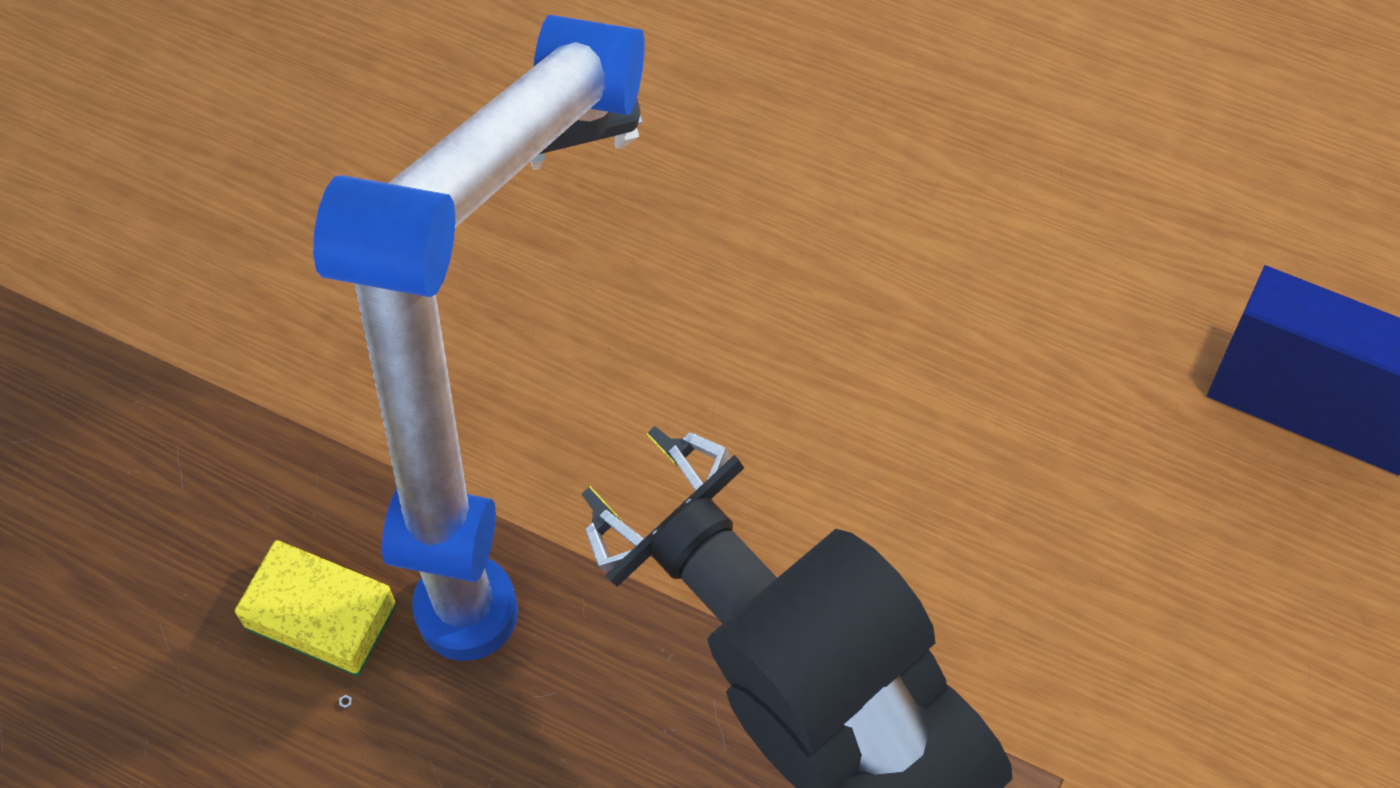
Operator: Estimate the camera's range to the sponge at (316, 607). No need to be exact.
Robot: 1.6 m
Operator: Estimate the camera's range to the spot at (61, 450). No need to be exact.
Robot: 1.7 m
Operator: Estimate the camera's range to the spot at (591, 678). No need to be exact.
Robot: 1.6 m
Operator: Estimate the camera's range to the spot at (472, 486). No need to be exact.
Robot: 2.5 m
Operator: Estimate the camera's range to the spot at (829, 537). No need to be exact.
Robot: 1.4 m
Operator: Estimate the camera's range to the spot at (1021, 535). No need to be exact.
Robot: 2.5 m
